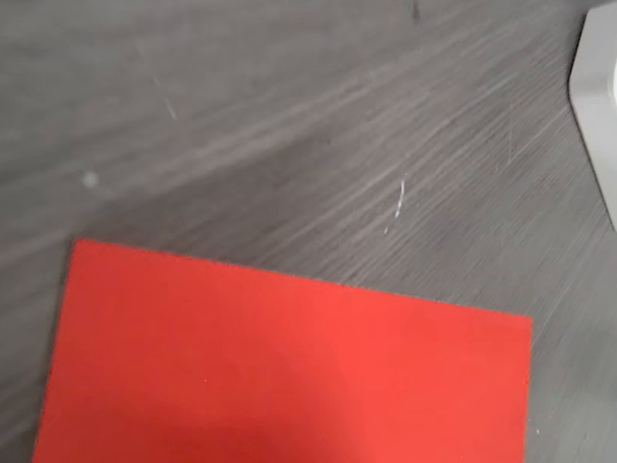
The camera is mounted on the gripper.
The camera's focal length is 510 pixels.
**Which one is deeper in the image, the spot at pixel column 597, row 137 or the spot at pixel column 286, row 79? Answer in a sentence.**
Comparing the spot at pixel column 286, row 79 with the spot at pixel column 597, row 137, the object at greater depth is the spot at pixel column 597, row 137.

**Let me know the depth of the spot at pixel column 518, row 34. [centimetres] Answer in a sentence.**
The distance between the lens and the spot at pixel column 518, row 34 is 24.6 cm.

**Measure the spot at pixel column 371, row 133 to the spot at pixel column 542, row 48, straight line. [centimetres] Answer in a sentence.**
The spot at pixel column 371, row 133 and the spot at pixel column 542, row 48 sit about 15.6 cm from each other.

**Which has more distance from the camera: the spot at pixel column 66, row 150 or the spot at pixel column 371, row 133? Answer in a sentence.**
In this photo, of the spot at pixel column 371, row 133 and the spot at pixel column 66, row 150, the more distant one is the spot at pixel column 371, row 133.

**Please compare the spot at pixel column 542, row 48 and the spot at pixel column 240, row 183 and say which is nearer to the camera. Answer in a sentence.**
Between the spot at pixel column 542, row 48 and the spot at pixel column 240, row 183, the lens is nearest to the spot at pixel column 240, row 183.

**What's the distance between the spot at pixel column 286, row 79 and the spot at pixel column 518, row 34 in centimetres? Answer in a sentence.**
Going straight from the spot at pixel column 286, row 79 to the spot at pixel column 518, row 34 covers 15.8 cm.

